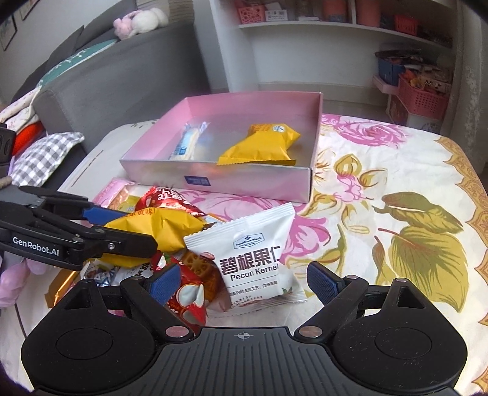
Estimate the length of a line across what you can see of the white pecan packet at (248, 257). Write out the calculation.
True size ≈ 5.8 cm
Endpoints: (237, 219), (261, 300)
Apparent size = sqrt((261 - 237)^2 + (300 - 219)^2) = 84 px
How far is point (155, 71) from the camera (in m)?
0.678
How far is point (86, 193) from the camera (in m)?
0.322
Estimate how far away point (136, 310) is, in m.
0.069
